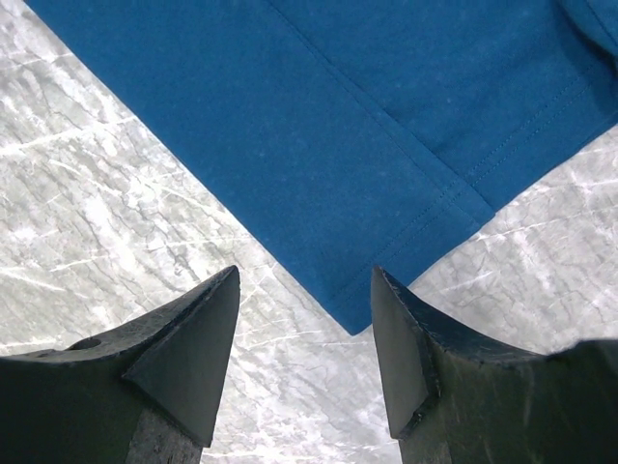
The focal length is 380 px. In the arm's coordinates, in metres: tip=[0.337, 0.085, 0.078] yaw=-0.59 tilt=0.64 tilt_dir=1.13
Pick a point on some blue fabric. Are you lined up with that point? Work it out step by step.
Blue fabric: pixel (363, 130)
Going straight down, the gripper lands at: (319, 236)
Offset right in the image ≈ 0.022 m
Offset up in the image ≈ 0.057 m
Image right, in the arm's axes = (cos(yaw), sin(yaw)) = (cos(-0.59), sin(-0.59)) = (0.831, -0.556)
Image up, in the arm's axes = (-sin(yaw), cos(yaw)) = (0.556, 0.831)
Move = offset right · image right + offset up · image up = 0.022 · (0.831, -0.556) + 0.057 · (0.556, 0.831) = (0.050, 0.035) m
Goal = tip + move = (0.337, 0.085) + (0.050, 0.035) = (0.387, 0.120) m
Distance to move = √(0.050² + 0.035²) = 0.061 m
Lined up (within 0.02 m)? 0.061 ≥ 0.02, so no
